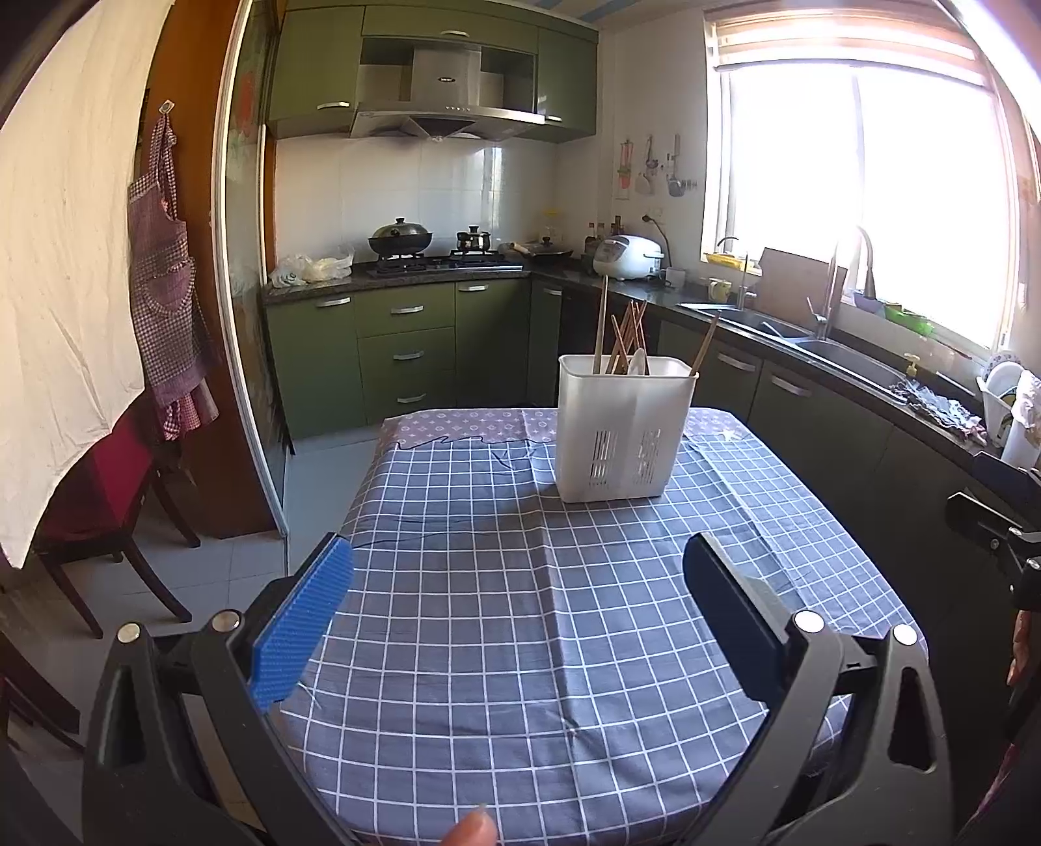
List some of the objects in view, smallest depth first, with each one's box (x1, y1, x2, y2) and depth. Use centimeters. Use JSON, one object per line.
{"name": "white plastic container", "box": [555, 355, 697, 502], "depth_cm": 41.0}
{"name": "metal faucet", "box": [806, 225, 876, 340], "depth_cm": 99.9}
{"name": "wooden cutting board", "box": [753, 247, 846, 330], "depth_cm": 119.9}
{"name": "stainless steel range hood", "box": [350, 45, 545, 141], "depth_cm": 147.3}
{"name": "white plastic bag", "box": [269, 246, 355, 288], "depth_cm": 157.2}
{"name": "white rice cooker", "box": [592, 235, 664, 280], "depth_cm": 162.8}
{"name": "small cooking pot", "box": [368, 217, 432, 257], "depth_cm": 168.1}
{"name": "small cooking pot", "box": [457, 225, 491, 253], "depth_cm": 192.0}

